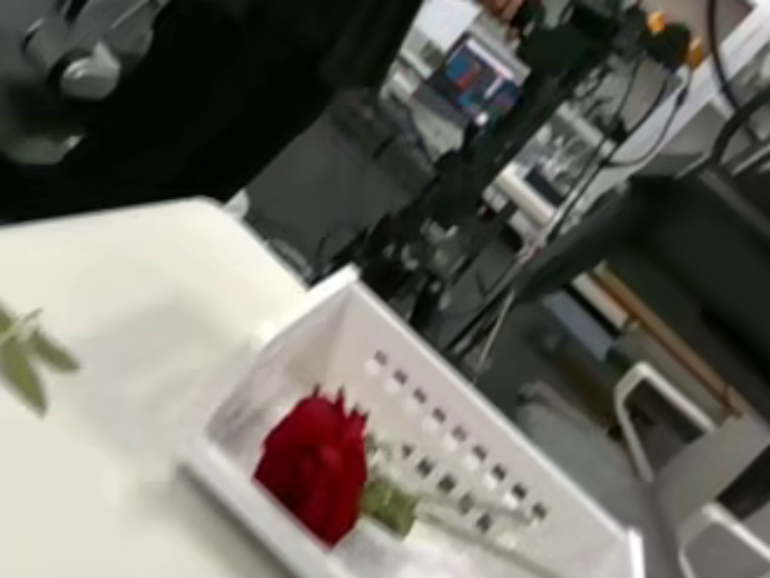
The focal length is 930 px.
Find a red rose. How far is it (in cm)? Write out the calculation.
Location: (318, 461)
Opposite edges: (283, 421), (360, 494)
Size in the image = √((360 − 283)² + (494 − 421)²) = 106 px
Physical size ≈ 7.8 cm
Distance = focal length × physical size ÷ size in the image = 930 × 7.8 ÷ 106 = 68.4 cm
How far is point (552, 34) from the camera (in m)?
1.090
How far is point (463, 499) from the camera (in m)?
0.866
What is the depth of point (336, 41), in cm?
169.0
